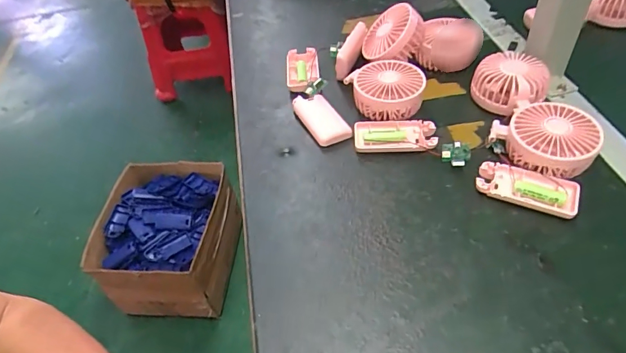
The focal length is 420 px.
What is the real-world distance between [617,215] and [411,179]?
0.206 metres

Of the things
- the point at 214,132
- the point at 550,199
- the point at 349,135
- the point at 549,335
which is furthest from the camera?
the point at 214,132

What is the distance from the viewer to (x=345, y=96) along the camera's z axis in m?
0.574

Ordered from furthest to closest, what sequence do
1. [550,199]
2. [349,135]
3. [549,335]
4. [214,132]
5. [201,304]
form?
[214,132], [201,304], [349,135], [550,199], [549,335]

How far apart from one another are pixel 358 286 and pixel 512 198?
18.5 centimetres

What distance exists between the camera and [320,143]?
1.691 feet

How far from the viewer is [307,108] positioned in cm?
54.9

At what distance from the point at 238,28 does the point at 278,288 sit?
1.686ft

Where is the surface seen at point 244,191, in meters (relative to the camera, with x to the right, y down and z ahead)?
(-0.078, 0.017, 0.478)

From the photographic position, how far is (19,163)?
187.8 centimetres

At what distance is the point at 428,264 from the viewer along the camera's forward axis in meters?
0.394

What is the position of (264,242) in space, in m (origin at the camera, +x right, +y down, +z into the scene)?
(-0.048, 0.066, 0.426)

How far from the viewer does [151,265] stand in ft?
3.297

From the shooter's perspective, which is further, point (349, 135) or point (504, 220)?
point (349, 135)

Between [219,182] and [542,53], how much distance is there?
82.9cm

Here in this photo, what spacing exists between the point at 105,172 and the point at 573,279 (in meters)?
1.832

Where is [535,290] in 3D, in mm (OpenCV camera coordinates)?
(194, 99, 369)

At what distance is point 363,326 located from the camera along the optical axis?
0.357m

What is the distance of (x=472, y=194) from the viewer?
0.444m

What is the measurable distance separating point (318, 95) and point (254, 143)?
105 millimetres

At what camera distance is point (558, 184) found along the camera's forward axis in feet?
1.433

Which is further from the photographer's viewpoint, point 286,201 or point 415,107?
point 415,107
